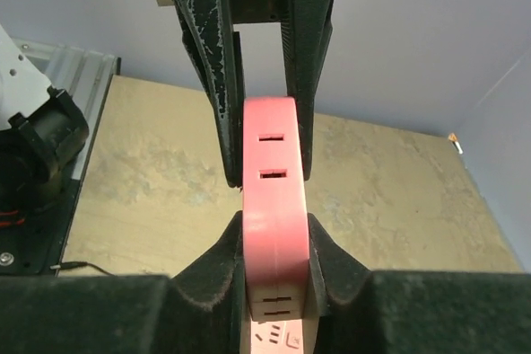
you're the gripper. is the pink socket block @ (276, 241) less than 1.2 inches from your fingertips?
No.
